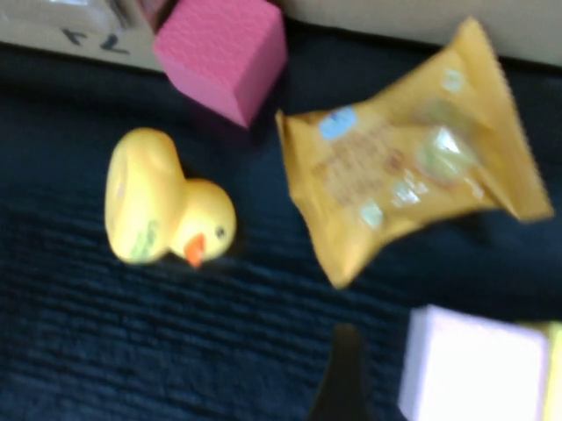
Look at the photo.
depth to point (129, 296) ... 8.4 in
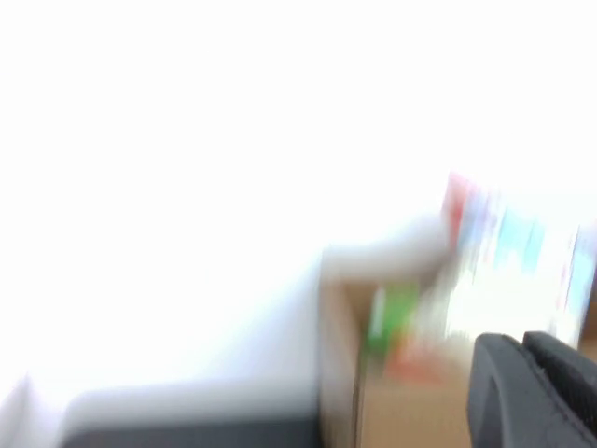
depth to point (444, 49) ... 22.9 in
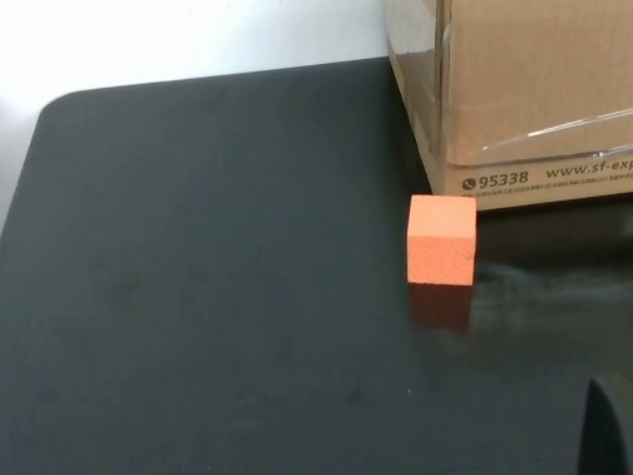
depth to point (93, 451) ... 14.3 in
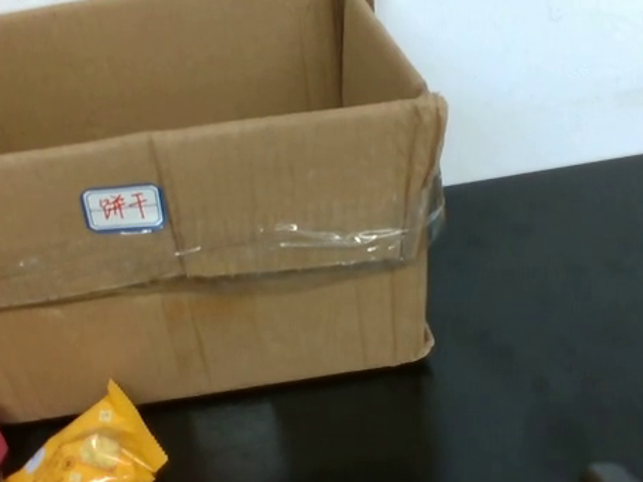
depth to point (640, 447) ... 18.5 in
